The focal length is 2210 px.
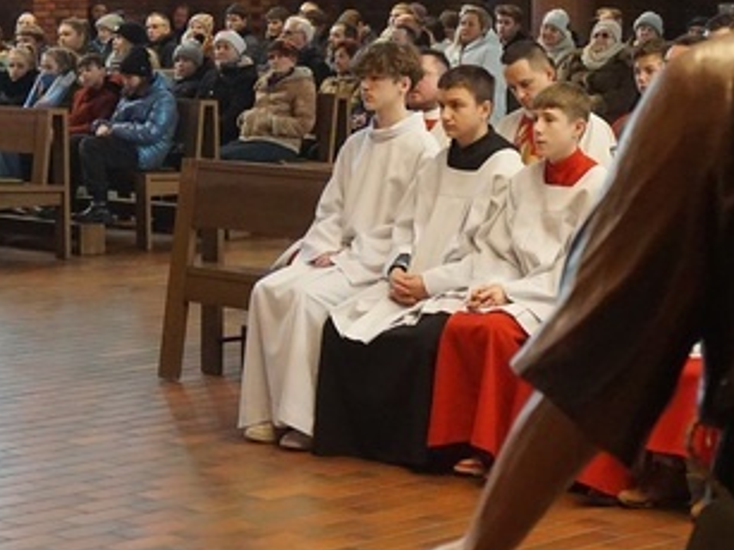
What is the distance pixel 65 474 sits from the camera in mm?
7605

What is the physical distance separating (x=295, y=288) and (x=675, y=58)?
596 centimetres

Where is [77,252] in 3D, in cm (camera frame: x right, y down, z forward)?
(-188, -15, 1440)

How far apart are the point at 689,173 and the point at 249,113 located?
467 inches

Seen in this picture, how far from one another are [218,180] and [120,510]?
8.36ft

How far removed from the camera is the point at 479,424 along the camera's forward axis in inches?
296

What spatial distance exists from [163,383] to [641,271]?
722cm

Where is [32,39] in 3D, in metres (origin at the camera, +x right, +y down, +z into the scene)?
(-2.69, -1.89, 17.78)

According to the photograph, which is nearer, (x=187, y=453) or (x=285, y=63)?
(x=187, y=453)

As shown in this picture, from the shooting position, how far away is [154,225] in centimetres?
1545

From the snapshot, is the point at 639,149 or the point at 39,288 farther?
the point at 39,288

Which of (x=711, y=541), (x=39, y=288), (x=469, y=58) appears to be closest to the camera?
(x=711, y=541)

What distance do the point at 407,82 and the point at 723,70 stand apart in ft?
21.0

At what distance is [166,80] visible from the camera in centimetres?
1495

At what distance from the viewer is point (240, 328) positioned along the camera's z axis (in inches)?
428

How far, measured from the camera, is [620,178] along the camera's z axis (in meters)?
2.29

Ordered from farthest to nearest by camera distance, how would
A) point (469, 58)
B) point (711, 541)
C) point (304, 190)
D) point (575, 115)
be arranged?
1. point (469, 58)
2. point (304, 190)
3. point (575, 115)
4. point (711, 541)

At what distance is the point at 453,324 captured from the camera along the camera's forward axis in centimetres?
769

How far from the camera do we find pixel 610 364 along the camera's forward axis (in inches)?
90.4

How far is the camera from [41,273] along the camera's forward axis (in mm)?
13275

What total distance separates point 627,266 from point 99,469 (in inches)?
219

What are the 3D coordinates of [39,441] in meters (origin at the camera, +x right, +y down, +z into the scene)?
(-1.20, 0.61, 8.17)
